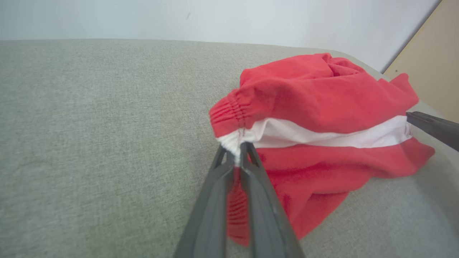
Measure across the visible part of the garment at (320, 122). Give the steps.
Real size ≈ 15.8 cm
Endpoints: (284, 59), (358, 188)
Apparent size = sqrt((358 - 284)^2 + (188 - 59)^2) = 149 px
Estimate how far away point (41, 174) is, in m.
0.106
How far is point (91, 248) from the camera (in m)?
0.091
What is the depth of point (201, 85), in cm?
21.2
